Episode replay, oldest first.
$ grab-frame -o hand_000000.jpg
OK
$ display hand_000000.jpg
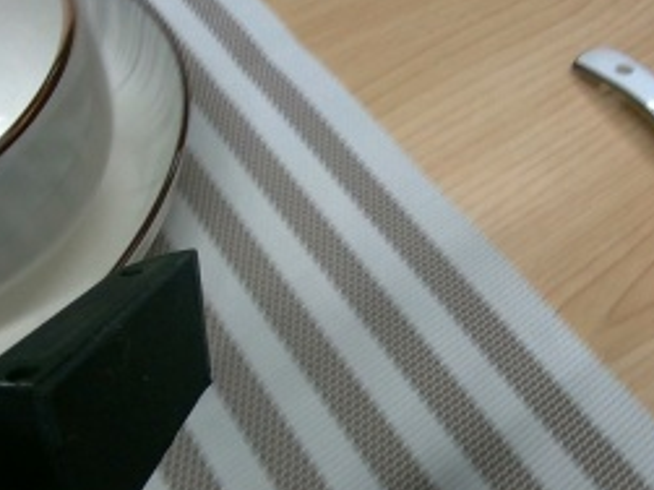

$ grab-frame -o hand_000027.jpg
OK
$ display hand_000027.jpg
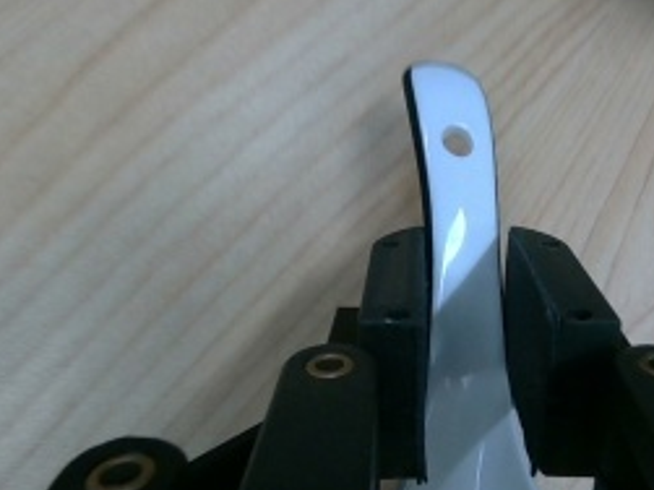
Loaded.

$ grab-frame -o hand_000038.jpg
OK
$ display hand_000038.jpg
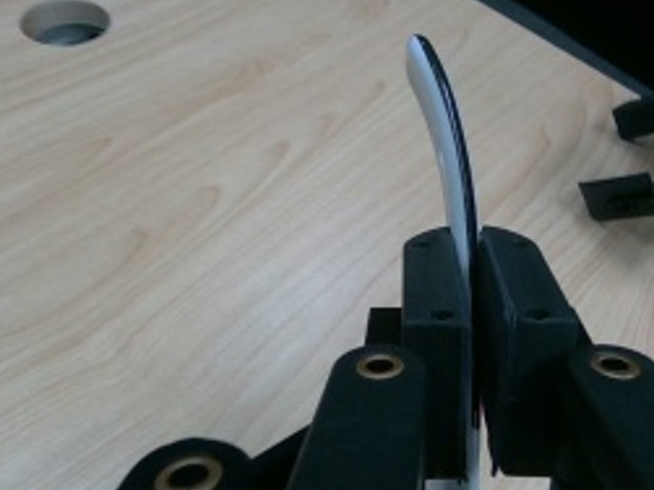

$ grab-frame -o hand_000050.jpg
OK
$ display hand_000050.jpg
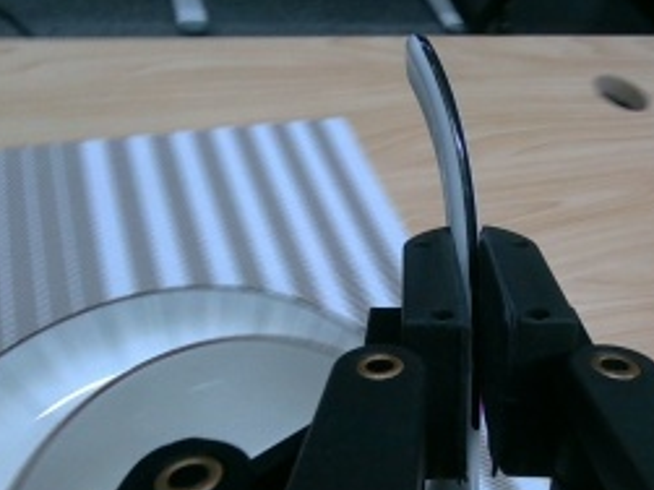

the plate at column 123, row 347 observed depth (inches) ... 9.0
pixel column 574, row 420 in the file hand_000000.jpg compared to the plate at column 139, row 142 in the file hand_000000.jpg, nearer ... pixel column 574, row 420 in the file hand_000000.jpg
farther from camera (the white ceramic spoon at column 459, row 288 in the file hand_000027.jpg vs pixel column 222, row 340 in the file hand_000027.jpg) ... pixel column 222, row 340 in the file hand_000027.jpg
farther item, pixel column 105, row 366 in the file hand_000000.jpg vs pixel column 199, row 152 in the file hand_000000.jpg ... pixel column 199, row 152 in the file hand_000000.jpg
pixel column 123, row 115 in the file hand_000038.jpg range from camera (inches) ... 13.1
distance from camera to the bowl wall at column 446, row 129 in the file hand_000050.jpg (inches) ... 4.0
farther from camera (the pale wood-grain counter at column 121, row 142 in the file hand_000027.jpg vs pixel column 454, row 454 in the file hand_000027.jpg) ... pale wood-grain counter at column 121, row 142 in the file hand_000027.jpg
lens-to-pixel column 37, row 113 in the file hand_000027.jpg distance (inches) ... 5.1
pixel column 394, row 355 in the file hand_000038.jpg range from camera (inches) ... 2.9
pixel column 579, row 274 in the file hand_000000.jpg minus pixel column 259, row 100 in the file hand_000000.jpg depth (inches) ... -2.0
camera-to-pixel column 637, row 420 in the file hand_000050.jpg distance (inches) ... 2.2
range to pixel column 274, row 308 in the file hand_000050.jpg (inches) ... 9.2
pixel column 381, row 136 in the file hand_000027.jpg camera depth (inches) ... 5.1
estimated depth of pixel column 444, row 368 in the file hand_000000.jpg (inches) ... 6.3
